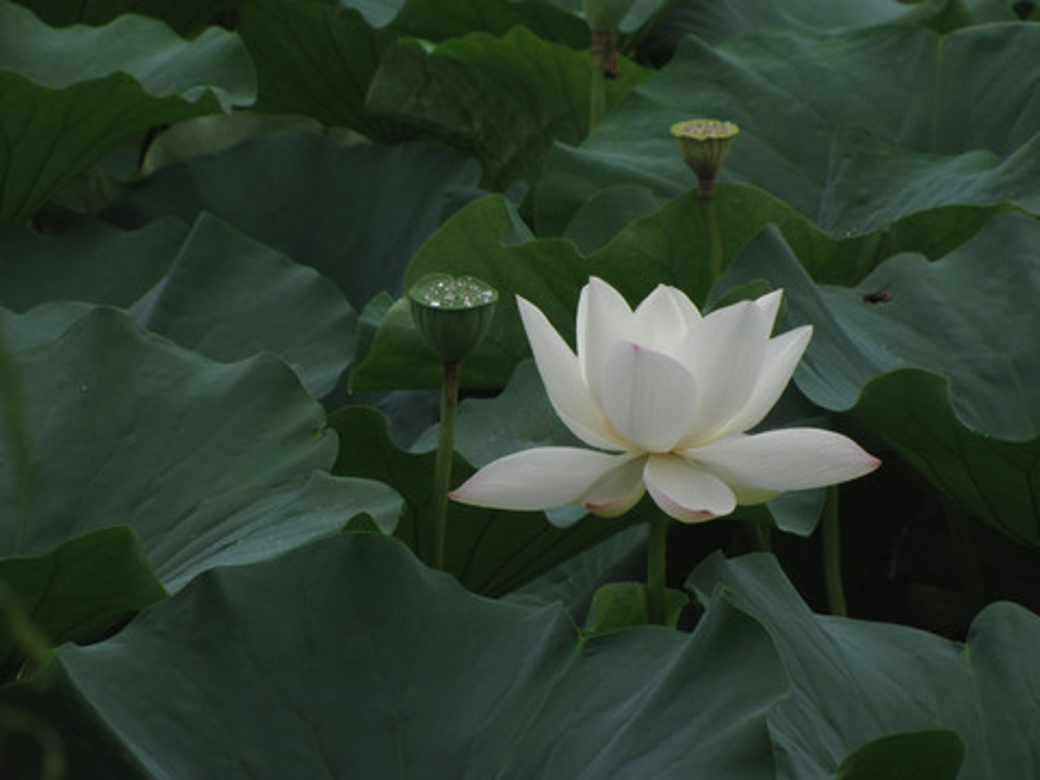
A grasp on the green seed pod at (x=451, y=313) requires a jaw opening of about 5 centimetres.
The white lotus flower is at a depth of 142 centimetres.
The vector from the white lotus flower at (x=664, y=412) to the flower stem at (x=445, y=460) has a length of 22 centimetres.
